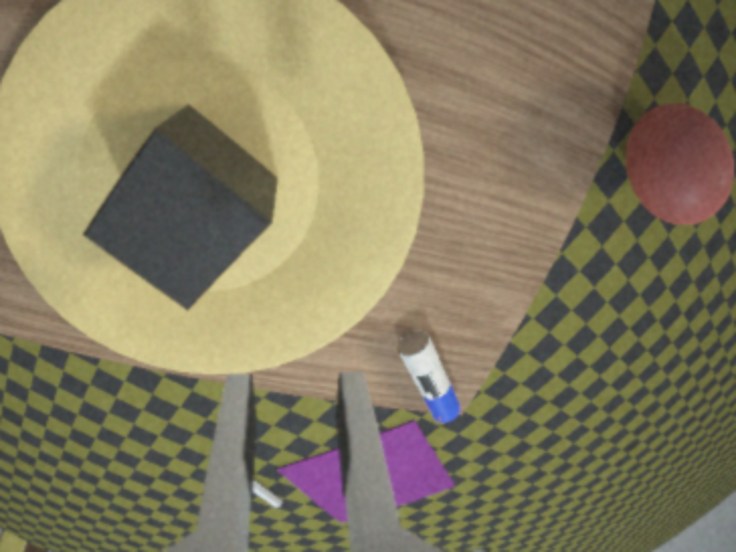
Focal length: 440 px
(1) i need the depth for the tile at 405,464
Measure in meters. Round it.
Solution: 0.30 meters.
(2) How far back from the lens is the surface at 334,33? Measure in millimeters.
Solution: 138 millimeters.
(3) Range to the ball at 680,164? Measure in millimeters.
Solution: 149 millimeters.
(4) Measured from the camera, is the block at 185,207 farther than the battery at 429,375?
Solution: No.
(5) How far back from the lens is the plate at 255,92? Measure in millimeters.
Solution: 157 millimeters.
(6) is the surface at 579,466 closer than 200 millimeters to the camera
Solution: No.
